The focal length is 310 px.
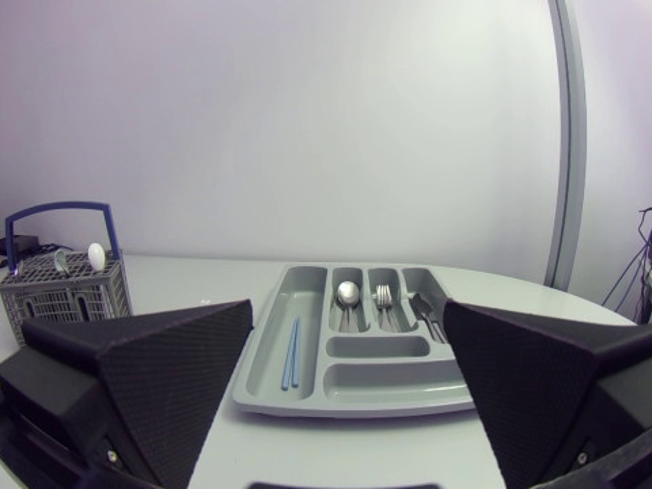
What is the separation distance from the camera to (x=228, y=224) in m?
0.81

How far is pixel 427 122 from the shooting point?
73.1 centimetres

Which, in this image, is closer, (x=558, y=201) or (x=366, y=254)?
(x=558, y=201)

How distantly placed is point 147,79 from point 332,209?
2.221 feet

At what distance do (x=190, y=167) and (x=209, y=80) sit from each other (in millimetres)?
243

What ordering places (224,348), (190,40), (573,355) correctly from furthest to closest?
(190,40) > (224,348) > (573,355)

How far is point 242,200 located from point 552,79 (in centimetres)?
101.4

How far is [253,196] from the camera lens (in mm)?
788

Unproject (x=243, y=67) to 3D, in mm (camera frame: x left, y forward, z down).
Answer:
(226, 699, -462)

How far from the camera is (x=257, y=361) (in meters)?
0.34

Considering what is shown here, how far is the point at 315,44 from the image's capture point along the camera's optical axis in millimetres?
681

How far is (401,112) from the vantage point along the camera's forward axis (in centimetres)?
72.6

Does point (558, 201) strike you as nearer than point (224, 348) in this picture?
No

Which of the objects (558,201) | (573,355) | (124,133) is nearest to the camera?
(573,355)

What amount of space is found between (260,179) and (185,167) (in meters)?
0.22

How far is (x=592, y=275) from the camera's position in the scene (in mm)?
804

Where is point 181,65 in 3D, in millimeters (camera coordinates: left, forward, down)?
(419, 694, -491)

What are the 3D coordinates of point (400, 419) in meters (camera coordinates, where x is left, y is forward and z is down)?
(-0.074, 0.283, 0.186)

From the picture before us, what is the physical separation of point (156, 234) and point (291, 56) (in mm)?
624

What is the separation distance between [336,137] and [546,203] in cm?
67.6

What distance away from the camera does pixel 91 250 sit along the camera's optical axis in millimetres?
348

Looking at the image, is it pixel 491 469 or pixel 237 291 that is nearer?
pixel 491 469

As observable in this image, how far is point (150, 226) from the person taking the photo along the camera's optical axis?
2.661 feet
